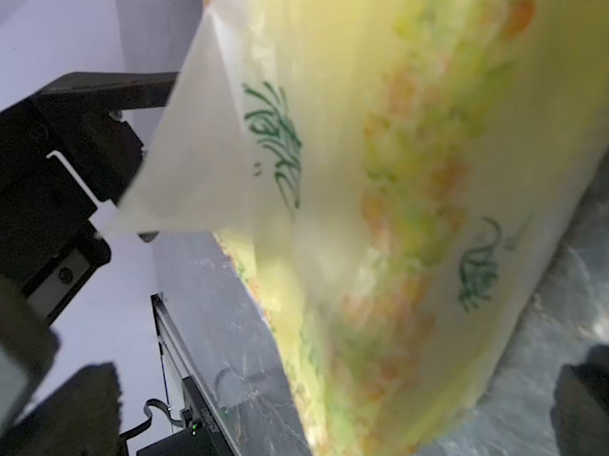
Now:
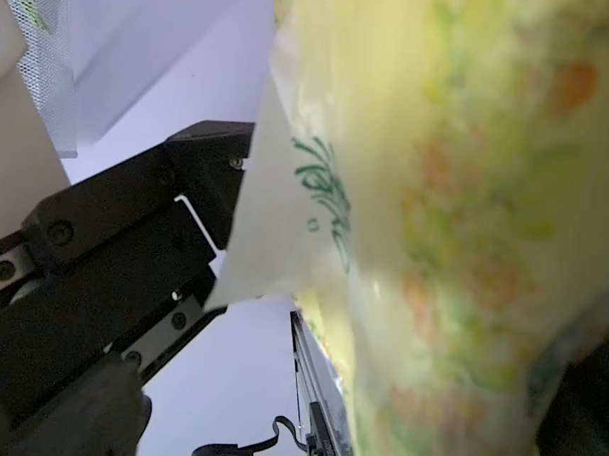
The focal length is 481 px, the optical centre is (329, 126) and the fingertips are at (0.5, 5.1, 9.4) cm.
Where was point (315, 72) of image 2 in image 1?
[270, 18]
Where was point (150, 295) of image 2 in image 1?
[35, 254]
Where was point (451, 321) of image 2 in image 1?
[408, 224]
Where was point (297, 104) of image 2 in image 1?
[249, 50]
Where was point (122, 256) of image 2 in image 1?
out of view
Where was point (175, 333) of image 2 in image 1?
[63, 287]
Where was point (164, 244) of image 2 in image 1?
[43, 202]
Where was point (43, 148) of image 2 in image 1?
out of view
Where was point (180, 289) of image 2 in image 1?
[64, 246]
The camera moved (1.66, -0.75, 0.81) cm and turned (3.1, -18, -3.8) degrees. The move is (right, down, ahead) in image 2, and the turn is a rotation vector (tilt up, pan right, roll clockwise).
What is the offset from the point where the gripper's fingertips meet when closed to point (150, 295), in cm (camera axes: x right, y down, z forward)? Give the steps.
Same point in image 1: (35, 254)
Lens distortion: small
Corrected for the turn = (35, 254) rotated by (-3.1, 18, 3.8) degrees = (204, 251)
Disparity in x = 204 - 150 = 54 px
Pixels from centre = 204 - 329 = -125 px
Depth = (focal length × move right - pixels from centre × move ahead) / disparity = (481 × 1.66 - (-125) × 0.81) / 54 = (798.46 - (-101.25)) / 54 = 899.71 / 54 = 16.7 cm
Right of the camera ≈ -6.2 cm
Down from the camera ≈ 5.5 cm
Offset = (right, down, depth) - fingertips = (-6.2, 5.5, 16.7) - (0.5, 5.1, 9.4) = (-6.7, 0.4, 7.3) cm
If I closed now, would that point be between the fingertips? no
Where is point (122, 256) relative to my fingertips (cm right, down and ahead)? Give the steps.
Same point in image 1: out of view, so can't triangulate
Depth by eye ≈ 15.9 cm
Right of the camera ≈ -6.9 cm
Down from the camera ≈ 4.0 cm
Offset = (right, down, depth) - fingertips = (-6.9, 4.0, 15.9) - (0.5, 5.1, 9.4) = (-7.4, -1.1, 6.5) cm
If I closed now, would that point be between the fingertips? no
